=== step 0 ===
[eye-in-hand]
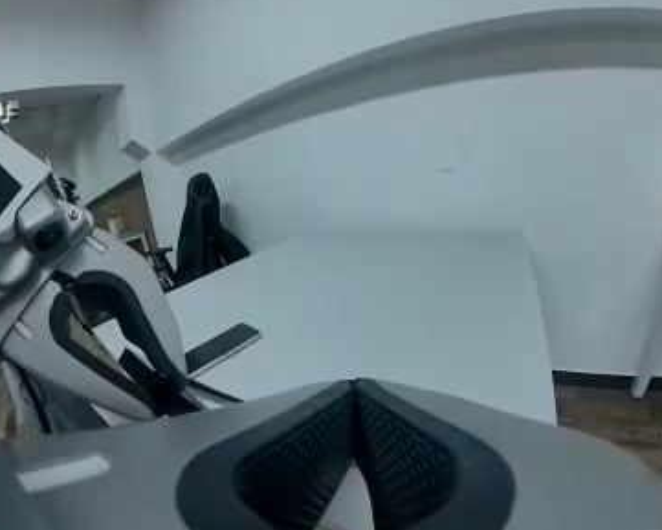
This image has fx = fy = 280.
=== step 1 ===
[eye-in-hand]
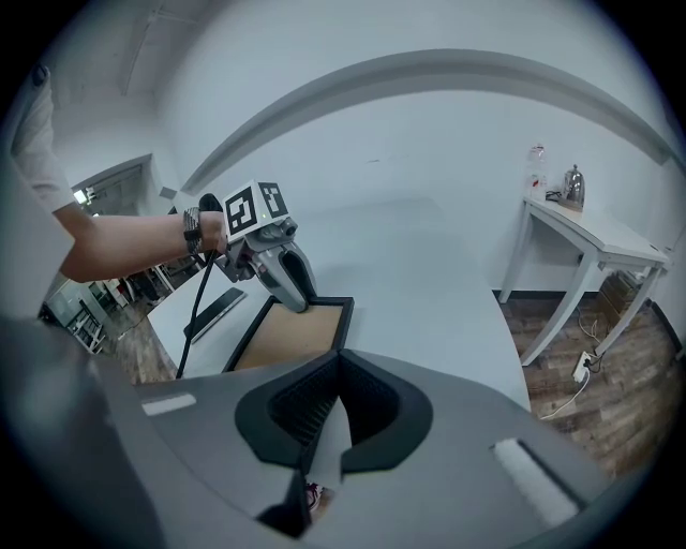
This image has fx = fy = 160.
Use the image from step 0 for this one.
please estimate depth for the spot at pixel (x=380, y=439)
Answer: Somewhere near 8.6 cm.
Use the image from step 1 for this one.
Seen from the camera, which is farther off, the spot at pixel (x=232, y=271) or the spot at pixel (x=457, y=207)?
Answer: The spot at pixel (x=457, y=207) is further.
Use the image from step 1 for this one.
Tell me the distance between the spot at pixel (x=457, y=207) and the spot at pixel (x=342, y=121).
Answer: The distance is about 63.4 cm.
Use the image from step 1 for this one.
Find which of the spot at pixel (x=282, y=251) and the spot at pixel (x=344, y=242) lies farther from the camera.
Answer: My answer is the spot at pixel (x=344, y=242).
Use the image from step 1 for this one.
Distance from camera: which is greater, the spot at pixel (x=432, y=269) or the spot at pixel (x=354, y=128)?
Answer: The spot at pixel (x=354, y=128) sits farther back.
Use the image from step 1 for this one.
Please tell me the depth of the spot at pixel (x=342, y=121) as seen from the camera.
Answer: Close to 54.7 cm.
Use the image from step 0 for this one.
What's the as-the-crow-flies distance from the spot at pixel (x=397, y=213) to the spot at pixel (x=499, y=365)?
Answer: Close to 86.3 cm.
